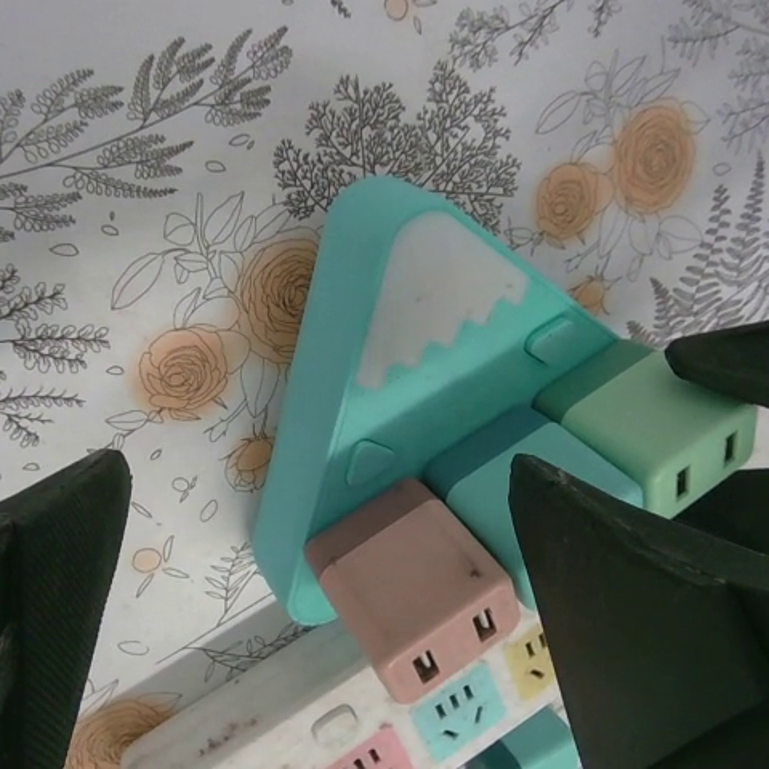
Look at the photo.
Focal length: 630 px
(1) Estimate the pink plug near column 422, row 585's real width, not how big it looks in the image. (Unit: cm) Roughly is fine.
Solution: about 4cm
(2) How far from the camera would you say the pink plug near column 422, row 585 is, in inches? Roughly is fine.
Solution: about 6in
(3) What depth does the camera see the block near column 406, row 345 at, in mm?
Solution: about 166mm
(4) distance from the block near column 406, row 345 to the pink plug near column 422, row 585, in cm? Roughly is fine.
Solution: about 6cm
